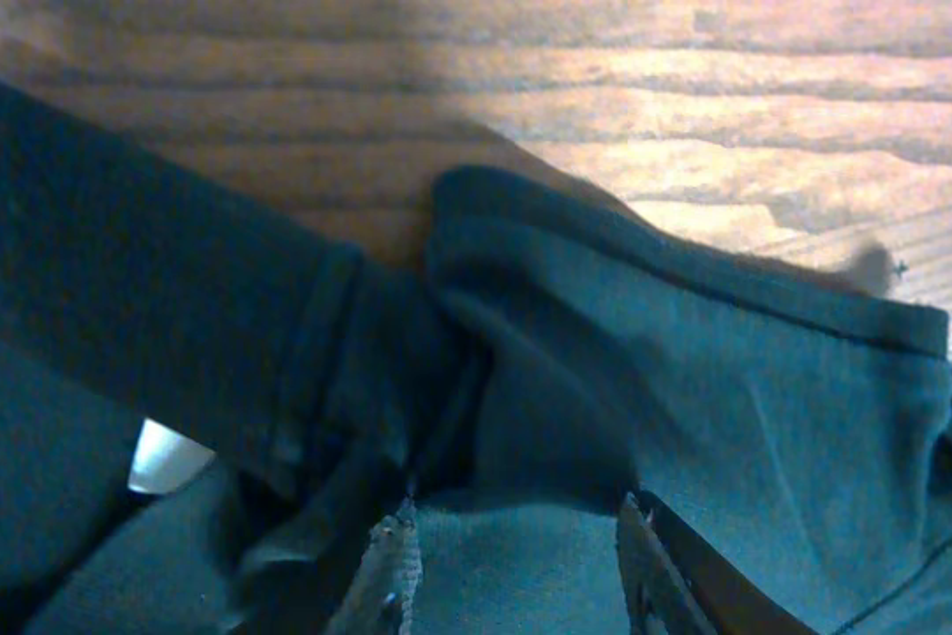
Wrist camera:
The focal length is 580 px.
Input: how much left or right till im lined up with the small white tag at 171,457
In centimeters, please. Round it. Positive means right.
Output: -7
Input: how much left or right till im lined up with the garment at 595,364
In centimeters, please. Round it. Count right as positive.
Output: 2
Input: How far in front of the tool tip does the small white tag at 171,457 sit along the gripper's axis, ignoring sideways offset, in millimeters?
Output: 23
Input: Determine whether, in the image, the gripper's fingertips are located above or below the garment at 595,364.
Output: below
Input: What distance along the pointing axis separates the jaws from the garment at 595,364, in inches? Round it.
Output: 2
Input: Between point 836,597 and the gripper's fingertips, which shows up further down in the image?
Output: point 836,597
